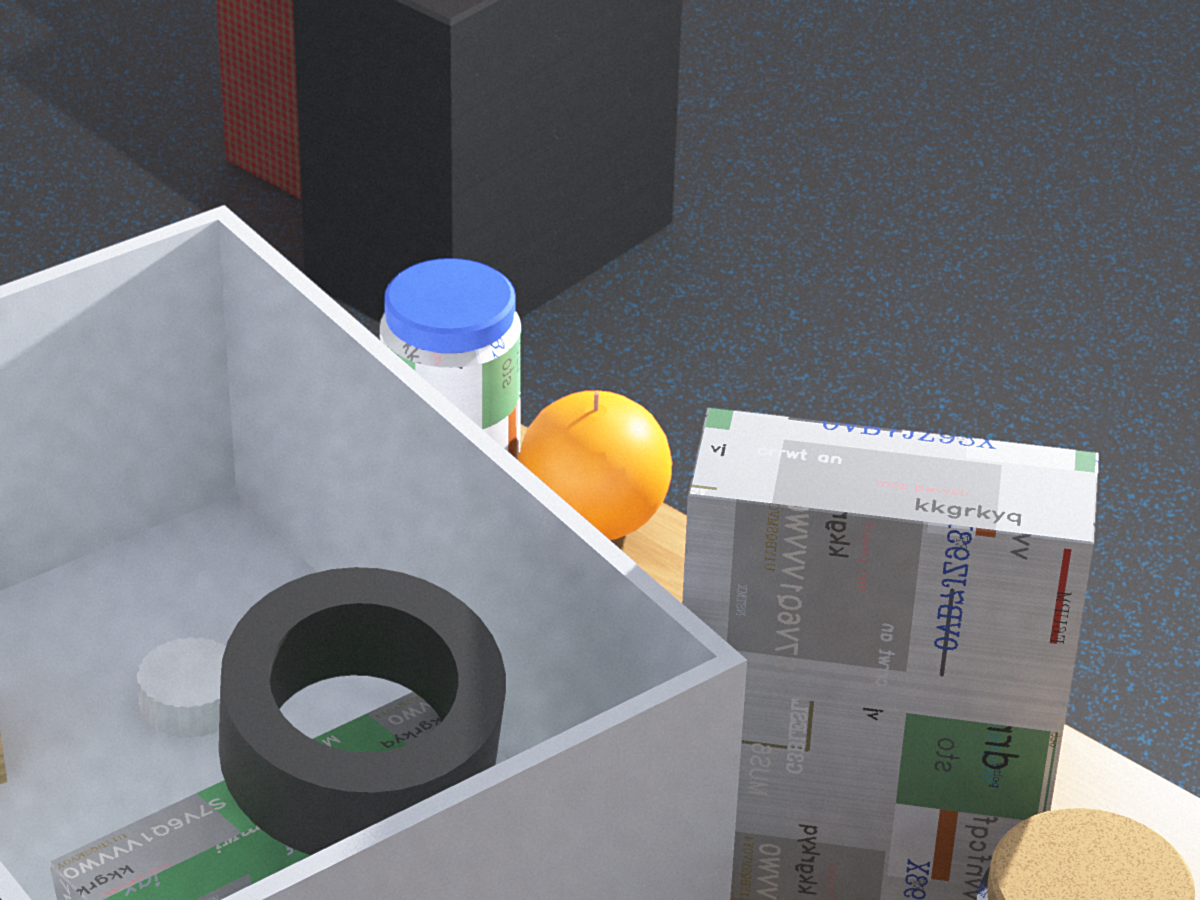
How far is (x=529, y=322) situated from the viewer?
9.382 ft

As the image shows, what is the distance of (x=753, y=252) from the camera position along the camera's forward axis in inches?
116.68

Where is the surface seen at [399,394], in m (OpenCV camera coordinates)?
(-0.089, -0.025, 1.330)

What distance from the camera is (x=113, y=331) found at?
55.82 inches

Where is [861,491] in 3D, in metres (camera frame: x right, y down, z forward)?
(0.104, 0.016, 1.182)

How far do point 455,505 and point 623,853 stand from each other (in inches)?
7.91

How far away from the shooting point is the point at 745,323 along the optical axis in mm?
2866

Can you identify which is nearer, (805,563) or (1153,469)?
(805,563)

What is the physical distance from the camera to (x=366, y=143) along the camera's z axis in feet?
8.980

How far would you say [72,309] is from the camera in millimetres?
1396

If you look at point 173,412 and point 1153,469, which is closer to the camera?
point 173,412

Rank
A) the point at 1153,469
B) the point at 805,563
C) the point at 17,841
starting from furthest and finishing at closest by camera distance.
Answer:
the point at 1153,469, the point at 17,841, the point at 805,563

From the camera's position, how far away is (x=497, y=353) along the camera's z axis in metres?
1.451

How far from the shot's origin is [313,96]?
275.8 centimetres

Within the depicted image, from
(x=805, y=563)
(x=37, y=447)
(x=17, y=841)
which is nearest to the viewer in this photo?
(x=805, y=563)

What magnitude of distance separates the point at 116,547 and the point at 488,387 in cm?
20.5

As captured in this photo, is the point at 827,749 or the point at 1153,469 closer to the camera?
the point at 827,749

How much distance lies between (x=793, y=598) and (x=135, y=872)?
28.4cm

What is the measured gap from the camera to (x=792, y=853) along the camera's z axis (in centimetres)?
128.8

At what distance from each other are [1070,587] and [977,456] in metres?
0.067

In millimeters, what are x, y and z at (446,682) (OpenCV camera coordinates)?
(-63, 96, 1226)

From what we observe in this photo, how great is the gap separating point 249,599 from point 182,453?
85mm

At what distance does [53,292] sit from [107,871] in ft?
1.047
